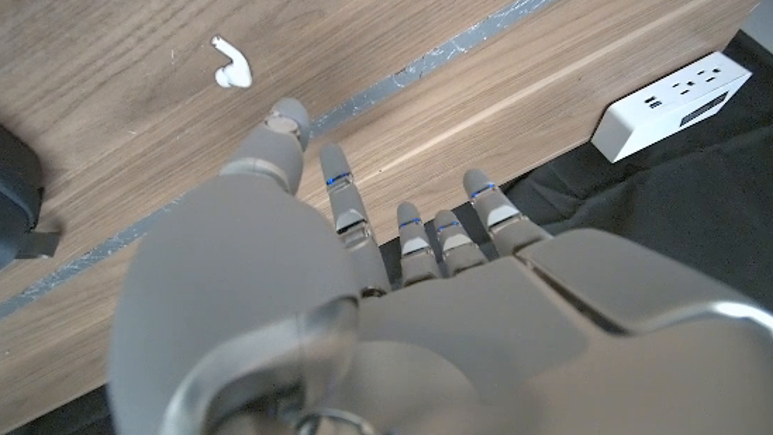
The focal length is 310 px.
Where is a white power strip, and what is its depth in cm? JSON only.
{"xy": [683, 99], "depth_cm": 38.8}
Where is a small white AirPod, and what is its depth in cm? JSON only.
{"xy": [233, 76], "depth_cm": 21.7}
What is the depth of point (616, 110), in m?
0.41
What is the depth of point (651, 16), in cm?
31.7
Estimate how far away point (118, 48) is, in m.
0.18
